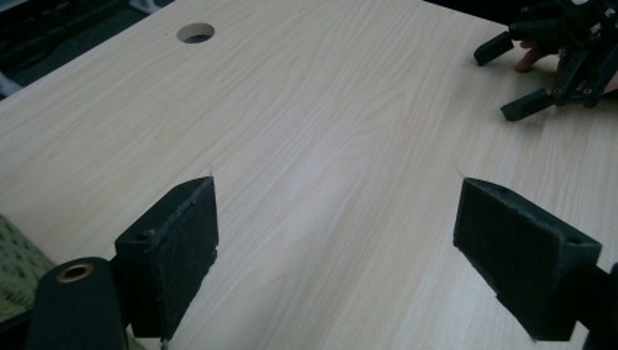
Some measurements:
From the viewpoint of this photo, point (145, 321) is 0.068 m away.
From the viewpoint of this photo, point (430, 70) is 0.382 m away.
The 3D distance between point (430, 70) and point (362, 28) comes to 0.115 m.
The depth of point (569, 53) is 0.313 m.
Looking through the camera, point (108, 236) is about 0.253 m away.
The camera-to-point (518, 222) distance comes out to 0.074 m.
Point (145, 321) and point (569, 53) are 0.413 m apart.
